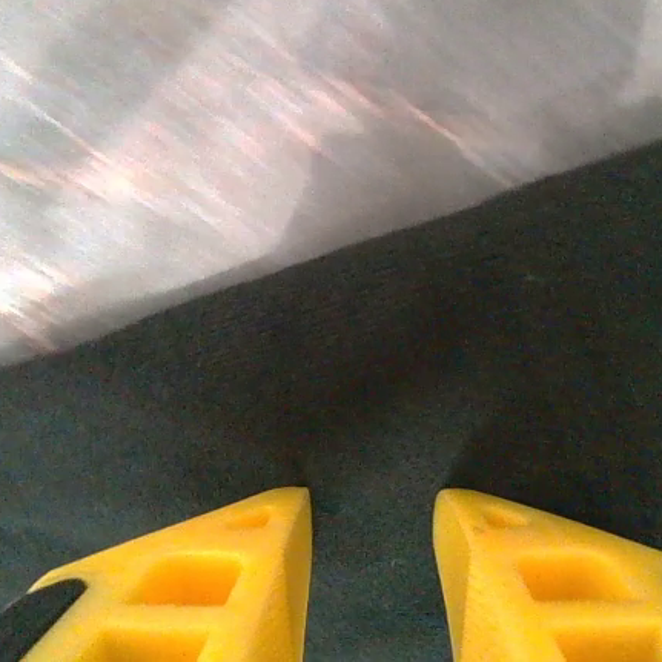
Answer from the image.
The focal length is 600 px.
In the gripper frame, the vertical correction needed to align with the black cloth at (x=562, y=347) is 0.03 m up.
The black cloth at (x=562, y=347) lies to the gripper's right.
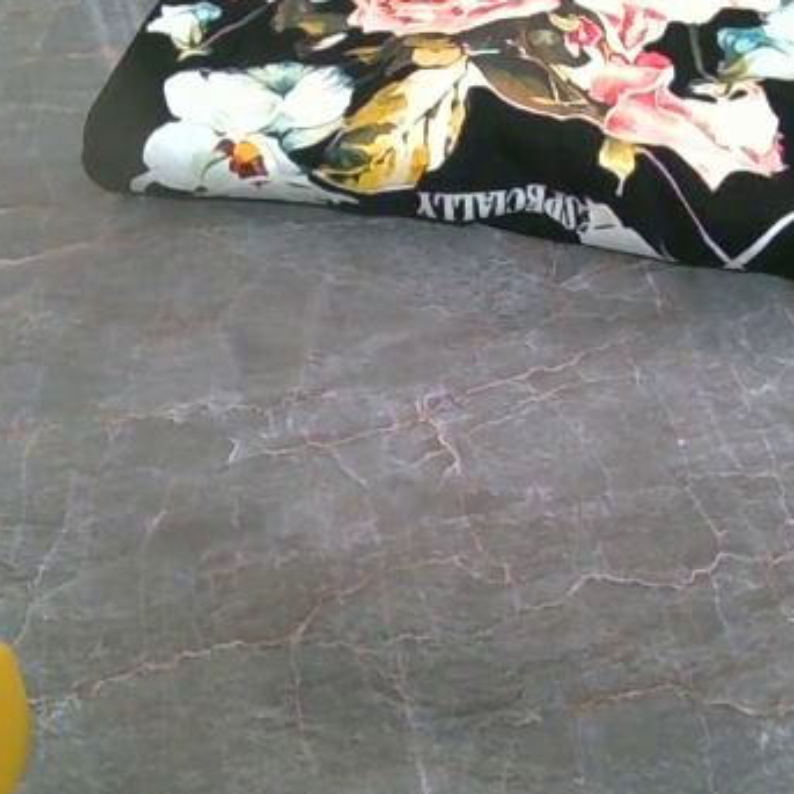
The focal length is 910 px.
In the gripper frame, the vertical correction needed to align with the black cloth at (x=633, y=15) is 0.04 m up.
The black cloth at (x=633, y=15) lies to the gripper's right.
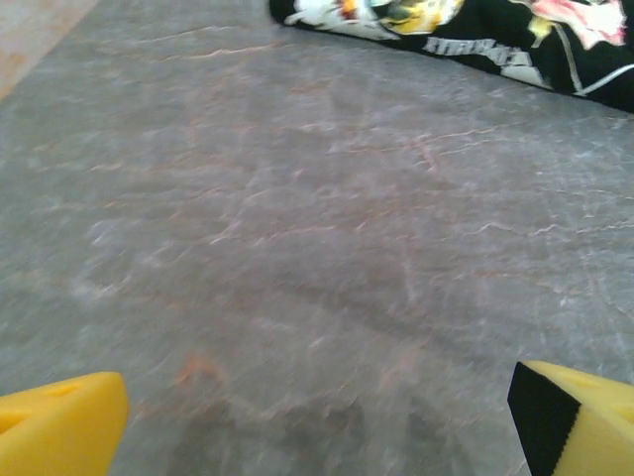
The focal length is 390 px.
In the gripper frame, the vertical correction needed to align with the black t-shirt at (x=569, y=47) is 0.07 m up.
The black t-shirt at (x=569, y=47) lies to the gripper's right.
